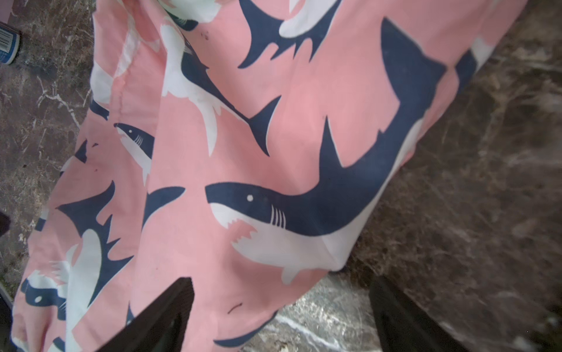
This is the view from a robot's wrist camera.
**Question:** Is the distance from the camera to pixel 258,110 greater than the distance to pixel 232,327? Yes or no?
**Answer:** yes

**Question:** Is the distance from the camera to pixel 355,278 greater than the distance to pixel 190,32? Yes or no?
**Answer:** no

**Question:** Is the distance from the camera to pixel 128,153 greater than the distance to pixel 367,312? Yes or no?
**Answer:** yes

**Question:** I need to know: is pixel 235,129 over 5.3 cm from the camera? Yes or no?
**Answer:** yes

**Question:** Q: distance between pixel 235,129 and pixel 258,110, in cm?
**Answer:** 2.5

